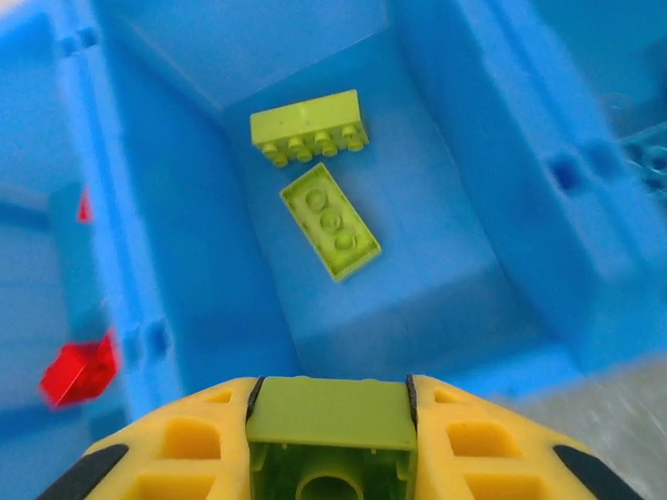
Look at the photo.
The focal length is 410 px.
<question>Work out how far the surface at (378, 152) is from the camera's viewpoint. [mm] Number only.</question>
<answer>248</answer>
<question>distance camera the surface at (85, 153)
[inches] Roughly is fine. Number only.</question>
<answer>6</answer>
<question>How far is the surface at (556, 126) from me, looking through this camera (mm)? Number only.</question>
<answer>121</answer>
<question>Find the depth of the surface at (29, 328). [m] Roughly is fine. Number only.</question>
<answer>0.25</answer>
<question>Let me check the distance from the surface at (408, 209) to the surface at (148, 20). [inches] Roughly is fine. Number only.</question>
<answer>7</answer>
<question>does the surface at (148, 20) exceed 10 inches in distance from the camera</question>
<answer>No.</answer>
